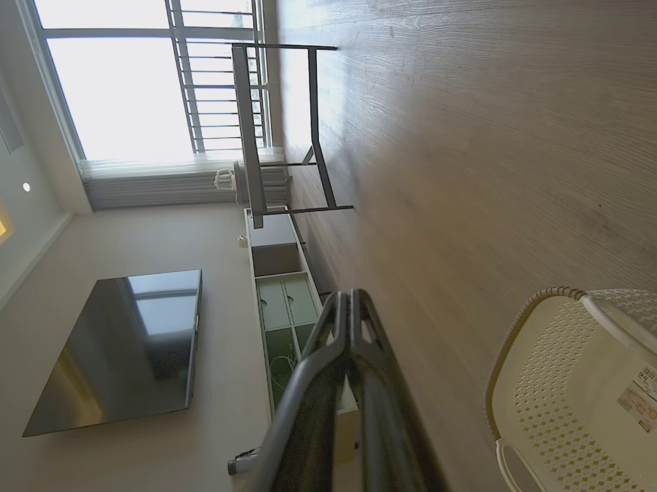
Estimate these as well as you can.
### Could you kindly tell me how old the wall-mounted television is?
Can't tell from the photo

### What's the camera-distance offset of the surface at (400, 240) beyond the basket at pixel (620, 397)? A rough figure will do. Tell me briefly.
0.7 m.

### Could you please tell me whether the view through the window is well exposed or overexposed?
Overexposed

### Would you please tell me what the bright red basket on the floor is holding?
The basket on the floor is cream-coloured, not bright red.

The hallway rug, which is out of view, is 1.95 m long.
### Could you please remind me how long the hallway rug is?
The hallway rug is 1.95 m long.

